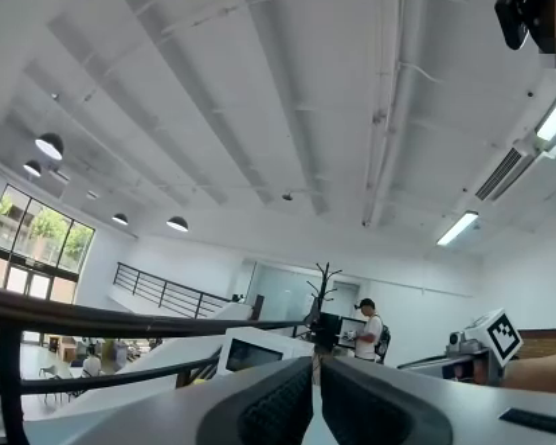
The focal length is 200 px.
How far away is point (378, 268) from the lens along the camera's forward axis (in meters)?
4.025

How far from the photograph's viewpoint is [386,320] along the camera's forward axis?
11.484ft

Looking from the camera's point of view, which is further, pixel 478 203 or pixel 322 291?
pixel 478 203

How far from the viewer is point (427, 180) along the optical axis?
2.712 meters

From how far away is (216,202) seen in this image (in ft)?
19.046

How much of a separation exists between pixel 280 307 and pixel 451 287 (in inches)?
164.96

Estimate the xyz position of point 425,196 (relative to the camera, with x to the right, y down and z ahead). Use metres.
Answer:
(2.532, -0.542, 3.017)

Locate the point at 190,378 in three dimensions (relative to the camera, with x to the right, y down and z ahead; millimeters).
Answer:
(-1442, 2272, 2467)

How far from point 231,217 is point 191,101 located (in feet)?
11.156

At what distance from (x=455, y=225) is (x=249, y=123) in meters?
3.638

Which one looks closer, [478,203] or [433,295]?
[478,203]

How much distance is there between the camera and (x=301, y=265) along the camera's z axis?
4.664m

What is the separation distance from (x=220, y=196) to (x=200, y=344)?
3967 millimetres

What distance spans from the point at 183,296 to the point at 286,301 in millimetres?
2883

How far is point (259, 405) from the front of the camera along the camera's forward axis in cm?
6.2

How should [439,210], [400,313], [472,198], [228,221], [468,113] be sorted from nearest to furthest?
1. [468,113]
2. [472,198]
3. [439,210]
4. [400,313]
5. [228,221]

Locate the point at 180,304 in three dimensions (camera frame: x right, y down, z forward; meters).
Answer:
(-2.766, 2.161, 5.180)

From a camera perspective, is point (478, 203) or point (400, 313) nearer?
point (478, 203)

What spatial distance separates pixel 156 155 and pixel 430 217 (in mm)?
6110

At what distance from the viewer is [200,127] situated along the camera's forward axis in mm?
3587

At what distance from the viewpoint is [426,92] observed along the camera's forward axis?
167.6 cm

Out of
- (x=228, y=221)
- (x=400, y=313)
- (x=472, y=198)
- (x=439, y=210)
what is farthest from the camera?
(x=228, y=221)

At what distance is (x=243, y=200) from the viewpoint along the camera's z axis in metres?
5.757
